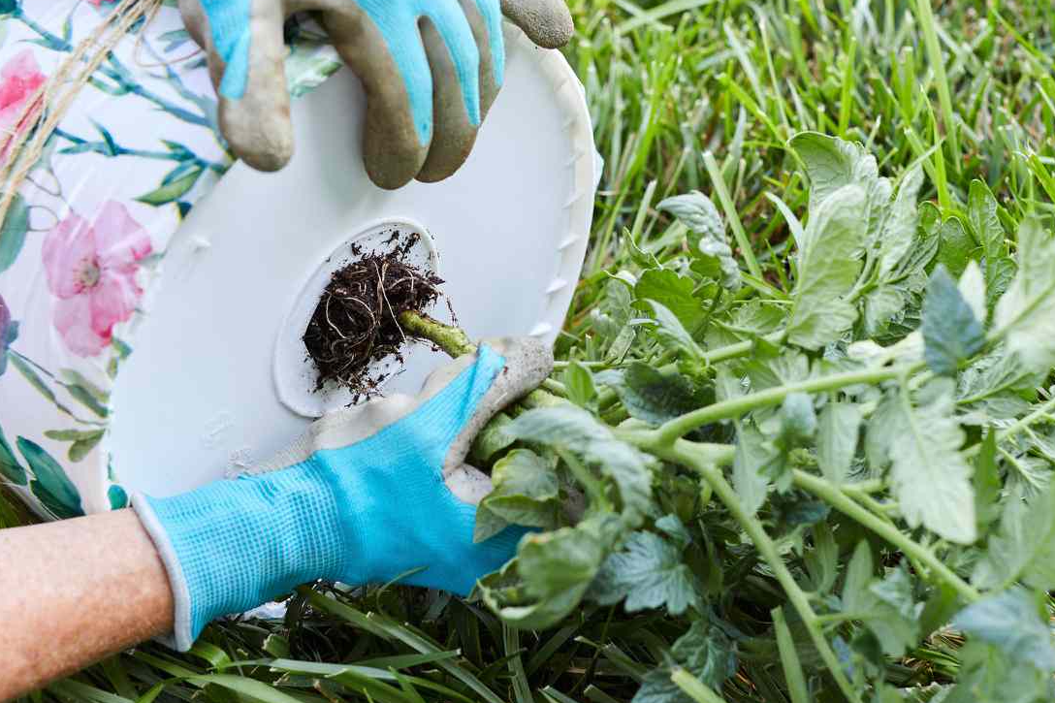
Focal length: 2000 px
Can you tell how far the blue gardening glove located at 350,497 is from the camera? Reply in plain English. The camera is 0.980 m from the blue gardening glove located at 350,497.
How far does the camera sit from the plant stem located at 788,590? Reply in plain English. About 0.874 m from the camera.
